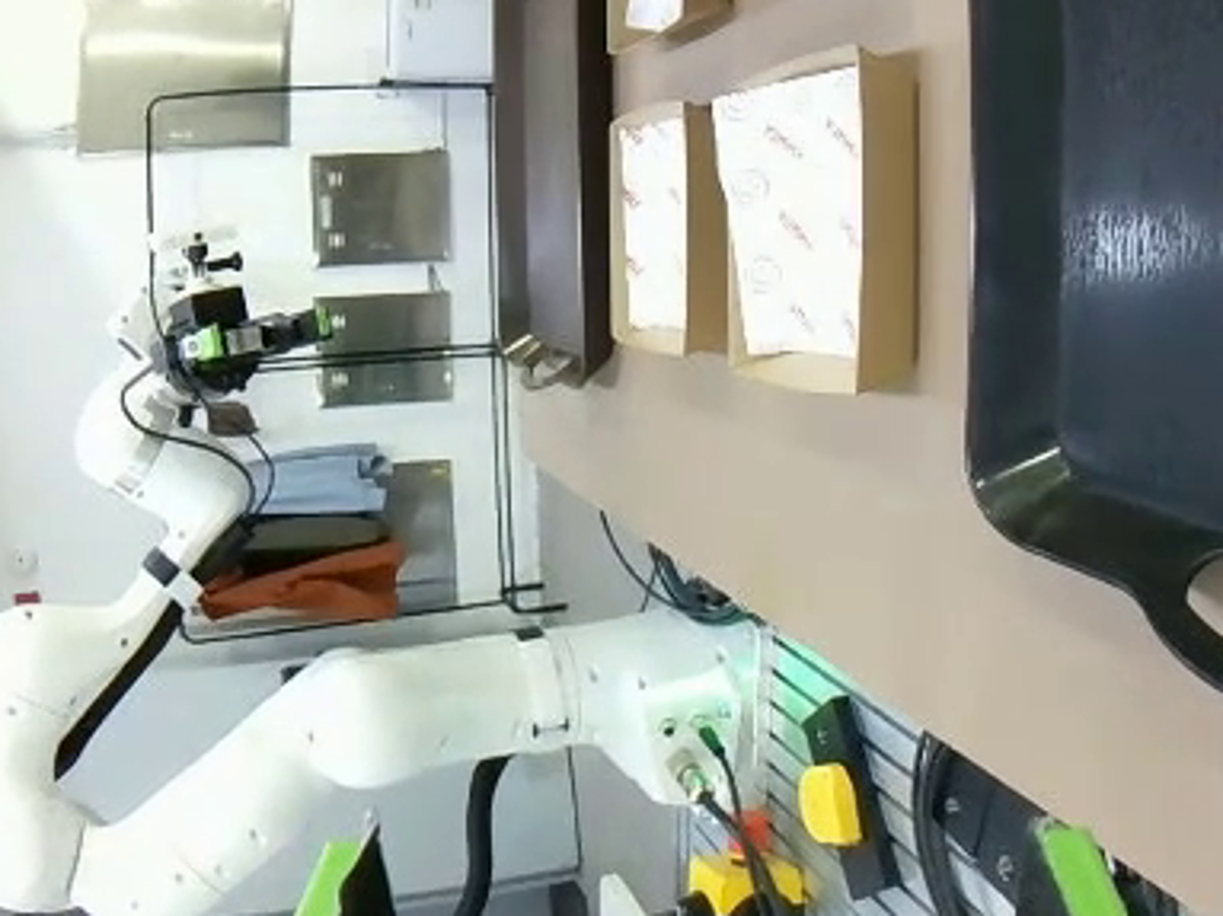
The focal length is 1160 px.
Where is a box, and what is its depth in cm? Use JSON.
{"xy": [822, 189], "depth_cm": 49.5}
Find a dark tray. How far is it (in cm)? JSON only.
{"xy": [544, 49], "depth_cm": 92.7}
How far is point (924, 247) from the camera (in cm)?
45.5
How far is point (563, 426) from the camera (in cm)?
99.4
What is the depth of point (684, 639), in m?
1.036
